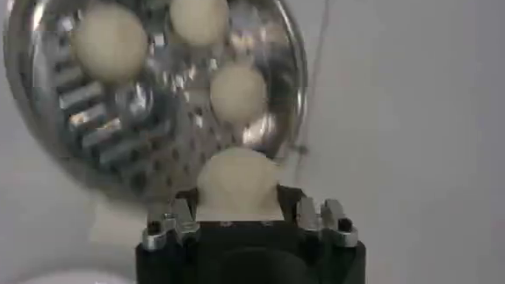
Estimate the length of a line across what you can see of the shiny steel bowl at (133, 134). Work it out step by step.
Physical span ≈ 28.4 cm
Edge pixels: (9, 80), (306, 80)
Span in pixels = 306 − 9 = 297 px
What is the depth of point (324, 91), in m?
0.589
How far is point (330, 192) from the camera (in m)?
0.559
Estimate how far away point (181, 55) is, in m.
0.352
